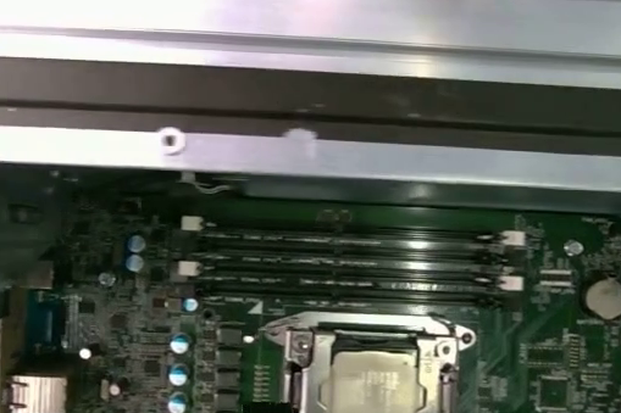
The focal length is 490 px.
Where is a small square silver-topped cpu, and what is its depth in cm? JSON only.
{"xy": [372, 384], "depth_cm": 22.6}
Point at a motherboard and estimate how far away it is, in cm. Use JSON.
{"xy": [452, 339], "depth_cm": 23.0}
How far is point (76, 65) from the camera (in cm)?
8.4
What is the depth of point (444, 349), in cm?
22.9
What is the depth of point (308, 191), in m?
0.230
